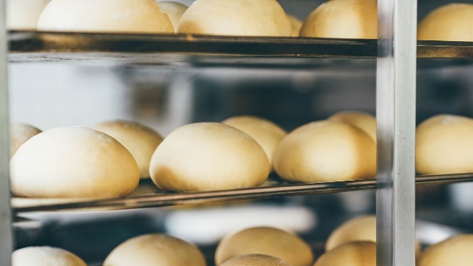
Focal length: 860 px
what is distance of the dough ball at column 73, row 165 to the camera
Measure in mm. 808 millimetres
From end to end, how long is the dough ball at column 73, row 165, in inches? 4.7 inches
